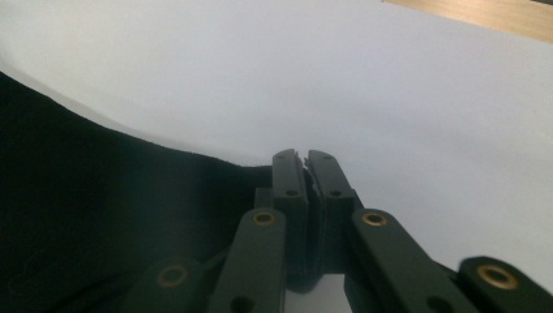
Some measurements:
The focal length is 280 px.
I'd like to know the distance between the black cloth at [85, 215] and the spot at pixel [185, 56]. ~13.4 cm
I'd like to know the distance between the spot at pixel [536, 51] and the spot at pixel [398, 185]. ~16.4 cm
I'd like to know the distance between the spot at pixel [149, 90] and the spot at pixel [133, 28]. ~8.0 cm
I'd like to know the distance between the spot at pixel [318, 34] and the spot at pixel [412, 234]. ~16.4 cm
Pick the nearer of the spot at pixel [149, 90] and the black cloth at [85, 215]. the black cloth at [85, 215]
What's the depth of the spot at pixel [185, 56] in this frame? ~21.7 cm
